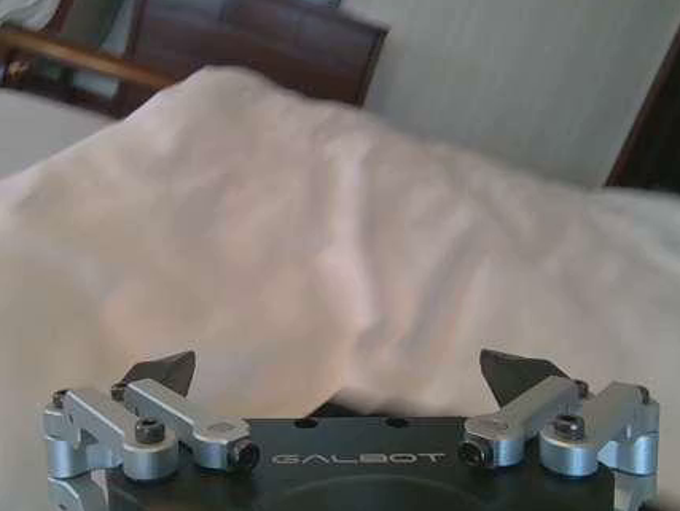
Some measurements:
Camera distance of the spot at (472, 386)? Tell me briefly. In camera coordinates, the spot at (472, 386) has a depth of 414 mm.
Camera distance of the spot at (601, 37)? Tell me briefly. In camera coordinates, the spot at (601, 37) has a depth of 3434 mm.
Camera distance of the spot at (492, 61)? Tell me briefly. In camera coordinates, the spot at (492, 61) has a depth of 3437 mm.
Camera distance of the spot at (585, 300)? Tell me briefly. In camera coordinates, the spot at (585, 300) has a depth of 664 mm.
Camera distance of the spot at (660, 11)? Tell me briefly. In camera coordinates, the spot at (660, 11) has a depth of 3408 mm.
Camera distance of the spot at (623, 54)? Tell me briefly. In camera coordinates, the spot at (623, 54) has a depth of 3475 mm.
